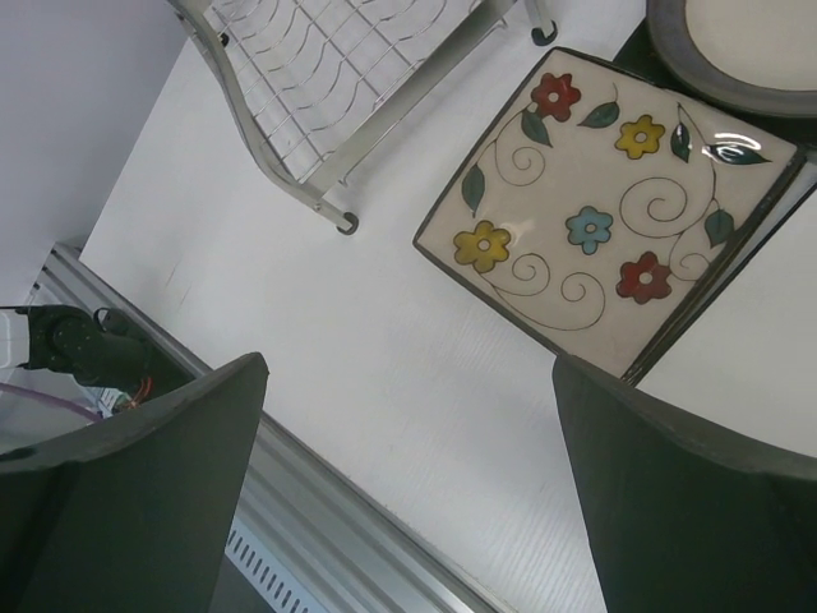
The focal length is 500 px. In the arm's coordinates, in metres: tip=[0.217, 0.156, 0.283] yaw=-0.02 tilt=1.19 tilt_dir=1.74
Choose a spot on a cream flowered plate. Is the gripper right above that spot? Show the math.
Cream flowered plate: at (600, 207)
Spot straight below the gripper: (557, 417)
Gap right in the picture ~ 0.048 m
Gap up in the picture ~ 0.158 m
Picture right, in the arm's axes = (cos(yaw), sin(yaw)) = (cos(-0.02), sin(-0.02)) = (1.000, -0.020)
Picture up, in the arm's axes = (-sin(yaw), cos(yaw)) = (0.020, 1.000)
Move = gap right * picture right + gap up * picture up = 0.048 * (1.000, -0.020) + 0.158 * (0.020, 1.000) = (0.051, 0.157) m
Goal = tip + move = (0.217, 0.156) + (0.051, 0.157) = (0.268, 0.313) m
Length of the move = sqrt(0.051**2 + 0.157**2) = 0.165 m
Lined up (within 0.02 m)? 0.165 >= 0.02, so no
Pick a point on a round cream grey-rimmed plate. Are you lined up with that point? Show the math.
Round cream grey-rimmed plate: at (710, 44)
Spot straight below the gripper: (557, 417)
Gap right in the picture ~ 0.138 m
Gap up in the picture ~ 0.267 m
Picture right, in the arm's axes = (cos(yaw), sin(yaw)) = (cos(-0.02), sin(-0.02)) = (1.000, -0.020)
Picture up, in the arm's axes = (-sin(yaw), cos(yaw)) = (0.020, 1.000)
Move = gap right * picture right + gap up * picture up = 0.138 * (1.000, -0.020) + 0.267 * (0.020, 1.000) = (0.143, 0.264) m
Goal = tip + move = (0.217, 0.156) + (0.143, 0.264) = (0.360, 0.420) m
Length of the move = sqrt(0.143**2 + 0.264**2) = 0.300 m
Lined up (within 0.02 m)? 0.300 >= 0.02, so no
